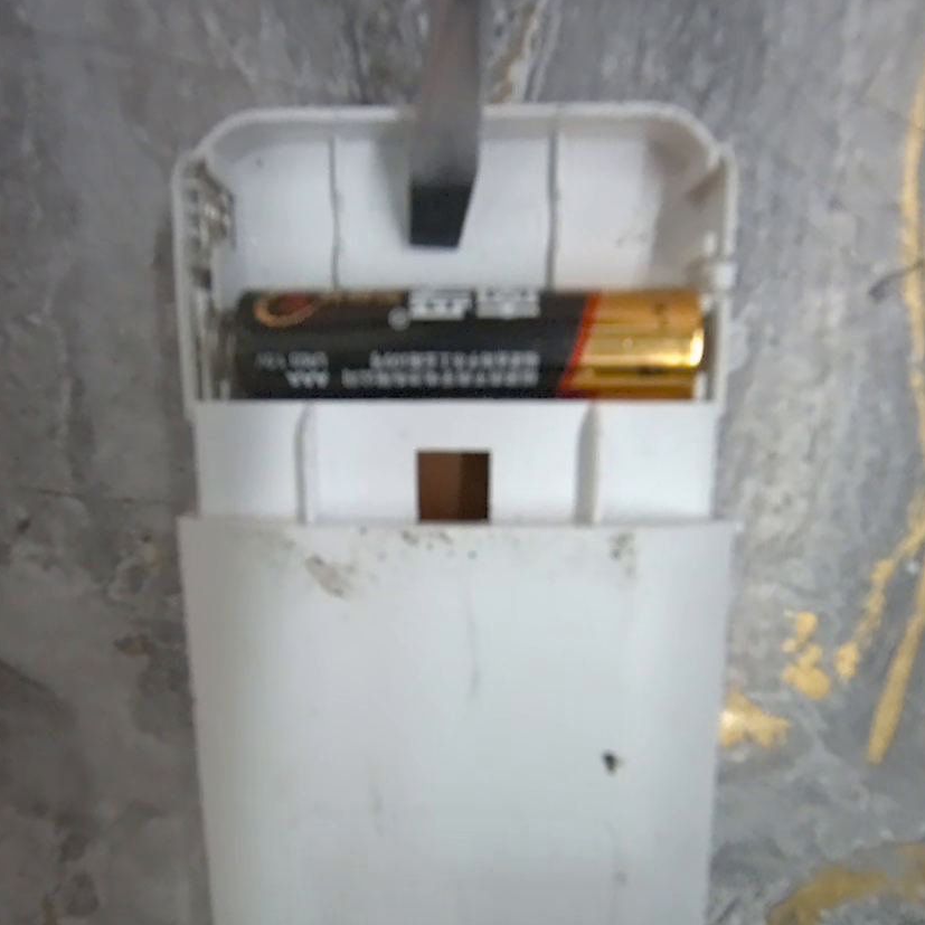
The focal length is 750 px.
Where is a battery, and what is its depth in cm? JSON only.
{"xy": [367, 342], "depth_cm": 6.9}
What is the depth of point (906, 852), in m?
0.093
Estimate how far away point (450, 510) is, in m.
0.073
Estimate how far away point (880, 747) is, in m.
0.091
